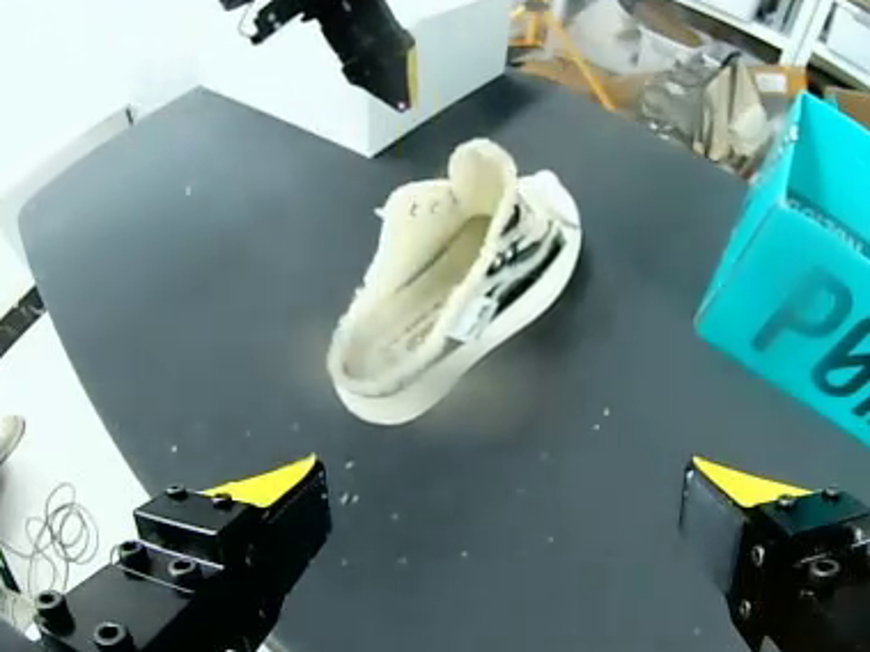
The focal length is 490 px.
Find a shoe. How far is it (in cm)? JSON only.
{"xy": [453, 299], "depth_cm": 30.7}
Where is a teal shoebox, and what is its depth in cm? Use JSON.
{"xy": [861, 292], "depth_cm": 27.8}
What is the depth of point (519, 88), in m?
0.646
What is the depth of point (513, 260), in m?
0.342
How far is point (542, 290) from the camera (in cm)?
38.2
